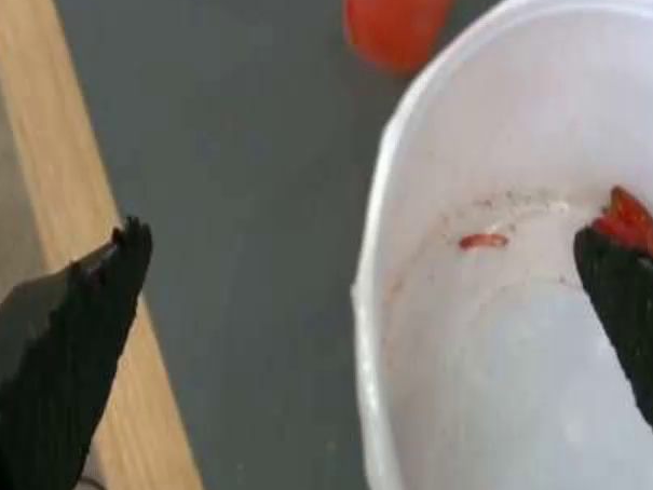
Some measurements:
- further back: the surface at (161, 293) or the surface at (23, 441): surface at (161, 293)
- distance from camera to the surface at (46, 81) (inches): 10.4
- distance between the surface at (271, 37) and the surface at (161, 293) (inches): 4.9
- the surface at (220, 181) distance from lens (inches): 10.2
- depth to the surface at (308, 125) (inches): 10.9
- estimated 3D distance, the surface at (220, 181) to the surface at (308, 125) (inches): 2.0
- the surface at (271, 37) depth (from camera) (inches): 11.5
